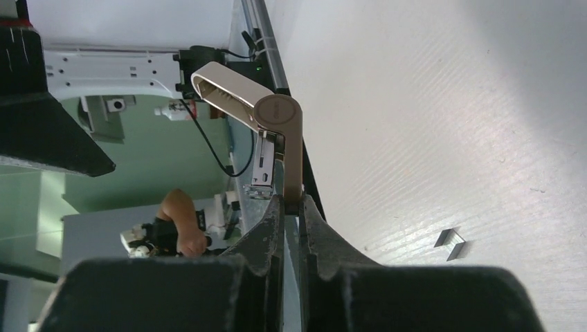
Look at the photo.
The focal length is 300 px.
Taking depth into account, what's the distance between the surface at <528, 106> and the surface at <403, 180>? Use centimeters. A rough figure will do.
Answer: Roughly 10cm.
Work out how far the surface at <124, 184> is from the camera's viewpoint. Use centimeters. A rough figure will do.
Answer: Its depth is about 192cm.
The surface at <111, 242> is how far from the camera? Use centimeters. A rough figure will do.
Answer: I'd estimate 189cm.
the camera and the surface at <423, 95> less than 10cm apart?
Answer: no
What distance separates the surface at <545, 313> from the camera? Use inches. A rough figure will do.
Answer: About 6in from the camera.
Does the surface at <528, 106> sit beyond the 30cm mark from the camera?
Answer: no
